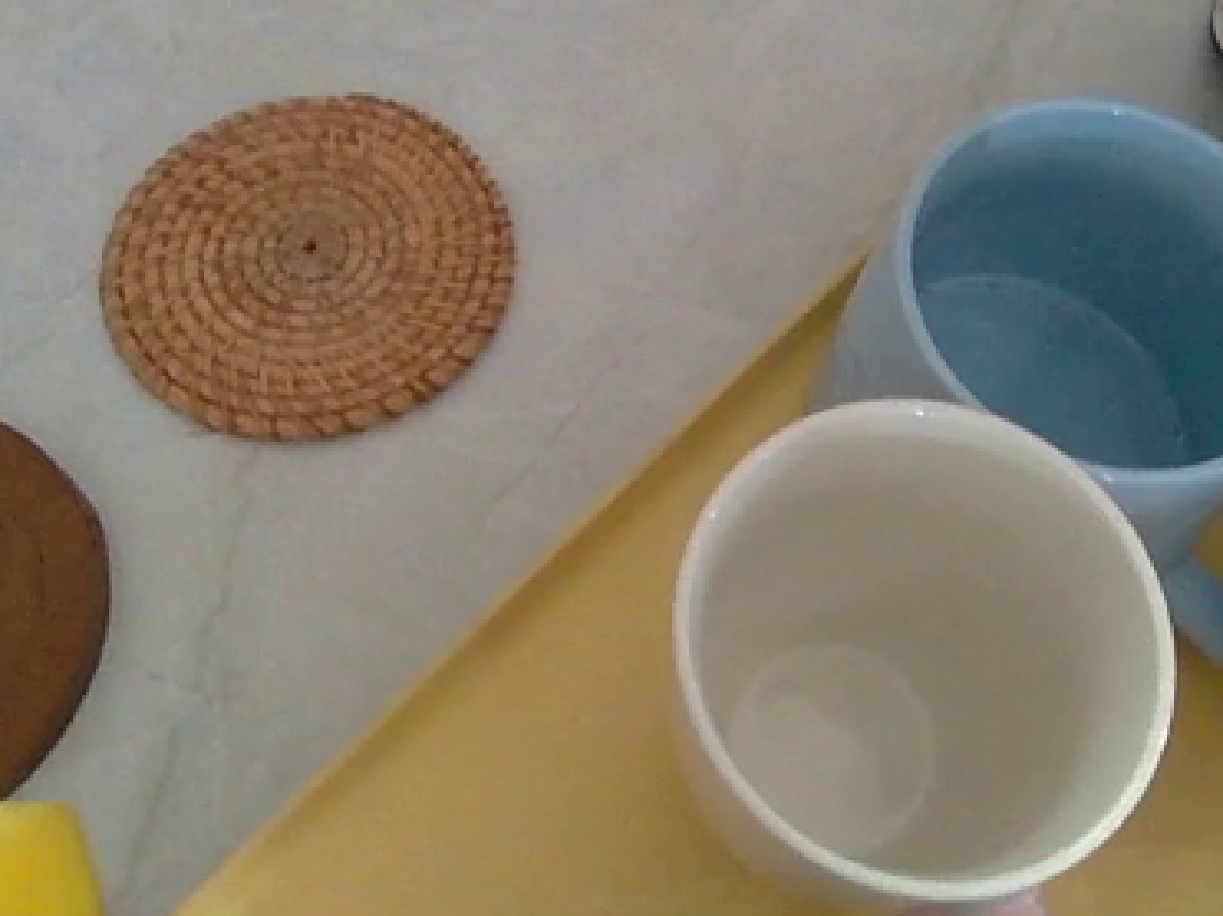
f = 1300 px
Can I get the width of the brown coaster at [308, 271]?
Roughly 10.7 cm.
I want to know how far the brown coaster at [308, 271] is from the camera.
34.2 cm.
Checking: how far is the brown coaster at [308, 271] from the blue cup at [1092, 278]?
Somewhere around 20.5 cm.
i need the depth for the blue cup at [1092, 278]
I'd estimate 33.4 cm.
